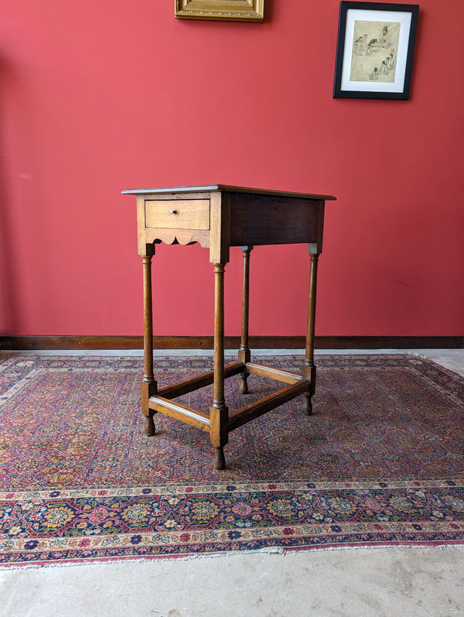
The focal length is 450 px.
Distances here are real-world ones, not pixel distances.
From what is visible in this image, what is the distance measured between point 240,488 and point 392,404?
1062 mm

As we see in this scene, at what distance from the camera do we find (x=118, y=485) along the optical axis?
5.06ft

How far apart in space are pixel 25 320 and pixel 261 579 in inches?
96.7

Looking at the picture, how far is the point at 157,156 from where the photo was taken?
9.50 feet

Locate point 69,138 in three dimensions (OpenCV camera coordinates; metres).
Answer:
(-1.03, -1.07, 2.86)

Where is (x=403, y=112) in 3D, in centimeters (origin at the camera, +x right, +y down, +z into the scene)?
(113, -129, 297)

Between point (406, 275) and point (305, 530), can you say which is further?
point (406, 275)

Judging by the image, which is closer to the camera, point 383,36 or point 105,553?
point 105,553

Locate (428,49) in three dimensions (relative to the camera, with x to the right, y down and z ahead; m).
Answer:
(1.26, -1.67, 2.90)

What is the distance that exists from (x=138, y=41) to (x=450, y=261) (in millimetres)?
2515

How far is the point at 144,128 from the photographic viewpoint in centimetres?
286

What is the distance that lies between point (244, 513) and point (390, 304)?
2.16 m

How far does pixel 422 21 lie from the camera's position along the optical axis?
9.39 feet

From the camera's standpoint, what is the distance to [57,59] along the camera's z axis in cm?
277

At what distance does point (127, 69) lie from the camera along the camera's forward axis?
2.80 m

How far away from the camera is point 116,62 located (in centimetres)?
279

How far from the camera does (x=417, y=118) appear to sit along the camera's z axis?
2.98m

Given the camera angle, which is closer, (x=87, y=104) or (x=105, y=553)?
(x=105, y=553)

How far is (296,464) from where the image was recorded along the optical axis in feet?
5.58

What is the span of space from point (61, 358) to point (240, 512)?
1865 mm

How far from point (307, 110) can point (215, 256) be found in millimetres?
1839
